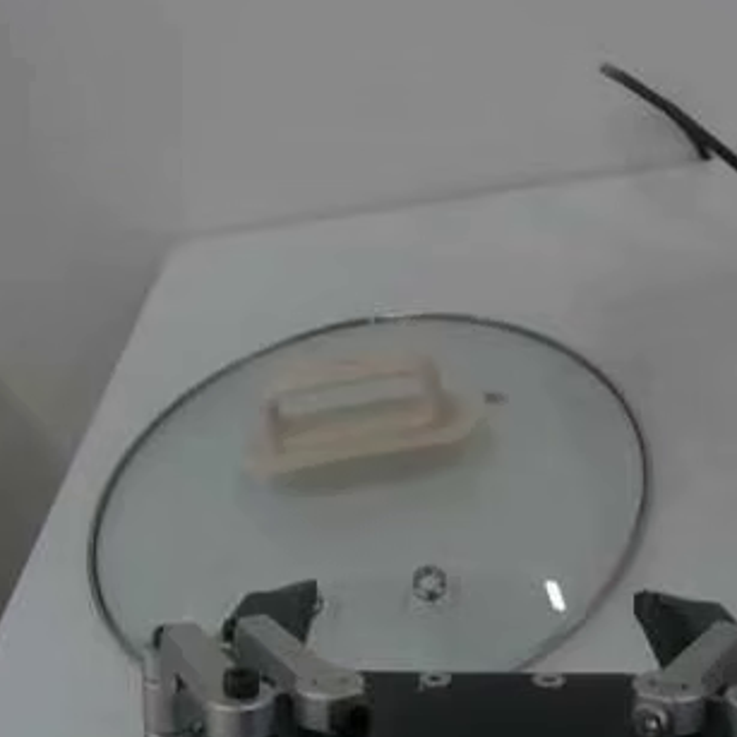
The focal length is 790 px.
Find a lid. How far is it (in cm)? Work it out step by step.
Position in the image: (402, 462)
Endpoints: (104, 492), (646, 492)
Size in pixels = 646 − 104 = 542 px
Actual size ≈ 27.9 cm
Distance = focal length × actual size / size in pixels = 790 × 27.9 / 542 = 40.7 cm
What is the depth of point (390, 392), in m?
0.37
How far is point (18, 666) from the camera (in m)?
0.35
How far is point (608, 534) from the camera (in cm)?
35.1
